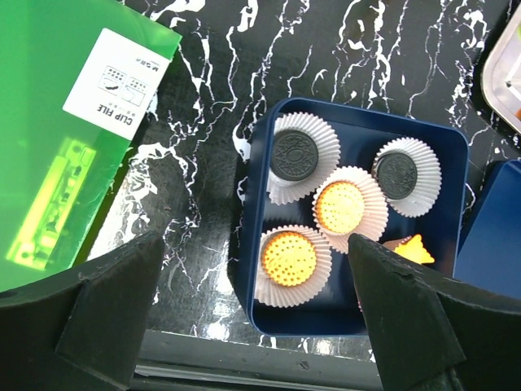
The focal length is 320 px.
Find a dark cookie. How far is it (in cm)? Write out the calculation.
Location: (295, 151)
Opposite edges: (292, 181), (297, 131)
Size in the image = sqrt((297 - 292)**2 + (181 - 131)**2) = 50 px
True size ~ 4.5 cm
Depth = focal length * true size / size in the image = 320 * 4.5 / 50 = 28.8 cm
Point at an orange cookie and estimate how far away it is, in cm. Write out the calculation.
Location: (288, 256)
Opposite edges: (265, 271), (313, 246)
Size in the image = sqrt((313 - 265)**2 + (271 - 246)**2) = 54 px
True size ~ 4.8 cm
Depth = focal length * true size / size in the image = 320 * 4.8 / 54 = 28.4 cm
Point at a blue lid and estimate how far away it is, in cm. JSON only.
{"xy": [489, 257], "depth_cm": 36.1}
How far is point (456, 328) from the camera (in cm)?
6.9
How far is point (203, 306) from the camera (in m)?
0.28
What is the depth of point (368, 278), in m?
0.12
